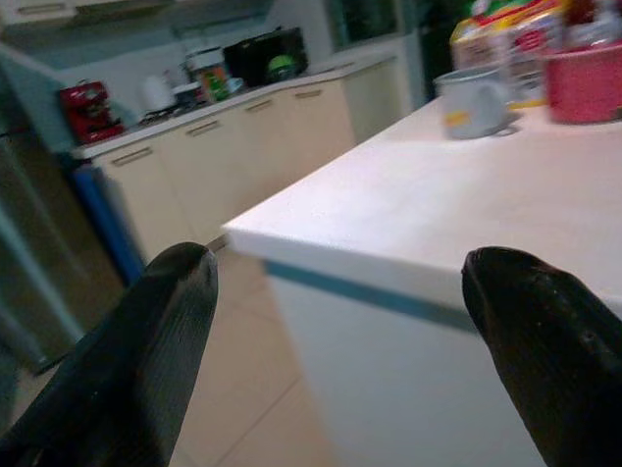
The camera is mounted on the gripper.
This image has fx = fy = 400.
What's the camera depth reading for the grey cup at pixel (475,100)? -> 0.480 m
Estimate how far the grey cup at pixel (475,100) lies from pixel (388,140) in the physical scene. -> 0.152 m
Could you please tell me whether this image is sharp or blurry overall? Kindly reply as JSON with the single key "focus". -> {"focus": "blurry"}
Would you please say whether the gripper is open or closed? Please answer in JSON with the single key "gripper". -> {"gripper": "open"}
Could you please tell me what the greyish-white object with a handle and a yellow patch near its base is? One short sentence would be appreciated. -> It is a mug standing on the white countertop.
